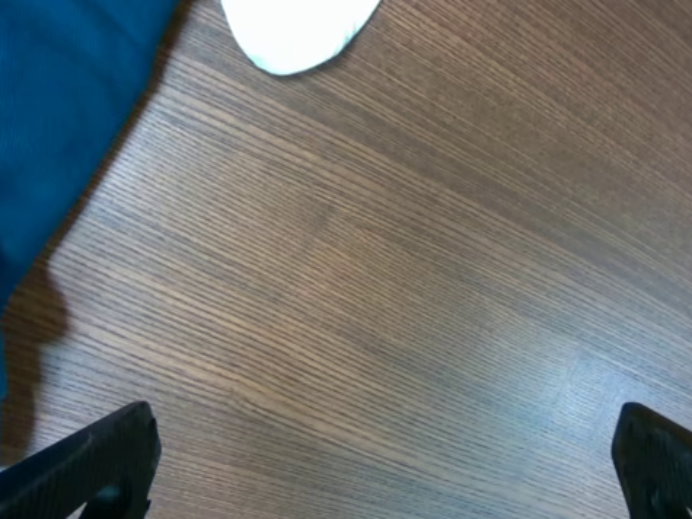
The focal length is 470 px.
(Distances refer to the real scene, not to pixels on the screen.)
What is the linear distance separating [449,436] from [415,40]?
19.9 centimetres

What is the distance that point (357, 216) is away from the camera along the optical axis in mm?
222

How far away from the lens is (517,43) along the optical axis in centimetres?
23.1

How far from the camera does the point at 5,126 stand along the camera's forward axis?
166 millimetres

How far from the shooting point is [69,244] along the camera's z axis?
199mm

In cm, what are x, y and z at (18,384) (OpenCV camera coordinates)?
(-13.0, 5.0, 20.0)

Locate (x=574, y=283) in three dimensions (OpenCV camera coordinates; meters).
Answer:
(0.127, 0.013, 0.251)

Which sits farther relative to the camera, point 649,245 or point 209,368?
point 649,245

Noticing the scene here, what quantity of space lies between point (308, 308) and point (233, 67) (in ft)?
0.36

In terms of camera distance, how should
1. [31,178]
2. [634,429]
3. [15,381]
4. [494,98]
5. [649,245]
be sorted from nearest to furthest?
[634,429] < [31,178] < [15,381] < [494,98] < [649,245]

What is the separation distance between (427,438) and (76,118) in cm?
20.8

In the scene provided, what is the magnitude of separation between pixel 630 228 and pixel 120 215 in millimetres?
260

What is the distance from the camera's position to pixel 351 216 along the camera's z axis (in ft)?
0.73

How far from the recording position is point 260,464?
0.22 meters

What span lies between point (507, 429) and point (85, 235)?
0.735 ft

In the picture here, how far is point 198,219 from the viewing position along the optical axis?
0.683 ft

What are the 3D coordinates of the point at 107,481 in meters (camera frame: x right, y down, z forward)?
(-0.040, 0.038, 0.083)

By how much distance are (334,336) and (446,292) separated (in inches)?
2.37

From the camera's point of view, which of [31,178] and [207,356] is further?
[207,356]

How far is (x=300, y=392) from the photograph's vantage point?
225 mm

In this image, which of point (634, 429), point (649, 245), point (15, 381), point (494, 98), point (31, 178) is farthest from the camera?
point (649, 245)

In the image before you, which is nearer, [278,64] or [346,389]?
[278,64]

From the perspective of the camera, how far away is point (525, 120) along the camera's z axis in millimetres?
236
